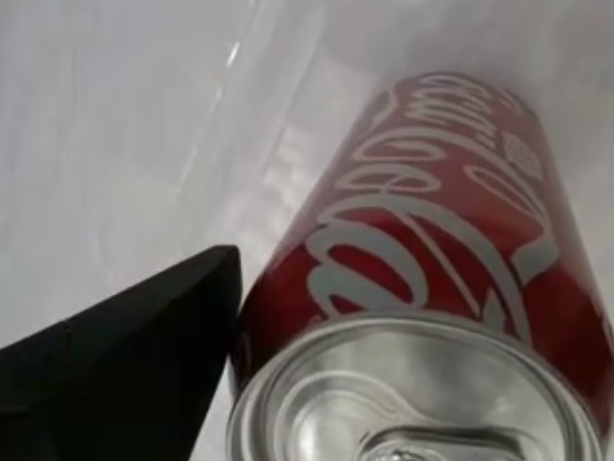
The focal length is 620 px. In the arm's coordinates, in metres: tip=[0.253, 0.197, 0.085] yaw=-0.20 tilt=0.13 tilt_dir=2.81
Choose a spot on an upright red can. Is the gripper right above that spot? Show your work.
Upright red can: pixel (442, 299)
Spot straight below the gripper: (456, 270)
Offset right in the picture ≈ -0.001 m
Offset up in the picture ≈ 0.008 m, after correcting for the viewing angle (in raw pixels, the point is below the landing spot)
Picture right, in the arm's axes = (cos(yaw), sin(yaw)) = (cos(-0.20), sin(-0.20)) = (0.980, -0.199)
Picture up, in the arm's axes = (-sin(yaw), cos(yaw)) = (0.199, 0.980)
Move = offset right × picture right + offset up × picture up = -0.001 × (0.980, -0.199) + 0.008 × (0.199, 0.980) = (0.001, 0.008) m
Goal = tip + move = (0.253, 0.197) + (0.001, 0.008) = (0.254, 0.205) m
Distance to move = √(0.001² + 0.008²) = 0.008 m
Lined up (within 0.02 m)? 0.008 < 0.02, so yes
